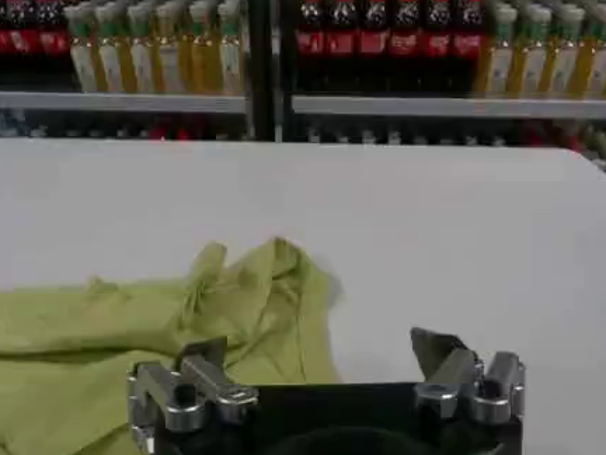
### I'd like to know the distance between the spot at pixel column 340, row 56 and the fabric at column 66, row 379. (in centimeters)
97.8 centimeters

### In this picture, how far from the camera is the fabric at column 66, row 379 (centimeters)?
29.6 centimeters

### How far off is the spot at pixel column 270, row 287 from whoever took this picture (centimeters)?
37.0 centimeters

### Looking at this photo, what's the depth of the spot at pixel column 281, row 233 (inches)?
17.9 inches

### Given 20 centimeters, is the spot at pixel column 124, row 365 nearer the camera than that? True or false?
false

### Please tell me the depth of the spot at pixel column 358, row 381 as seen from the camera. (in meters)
0.294 meters

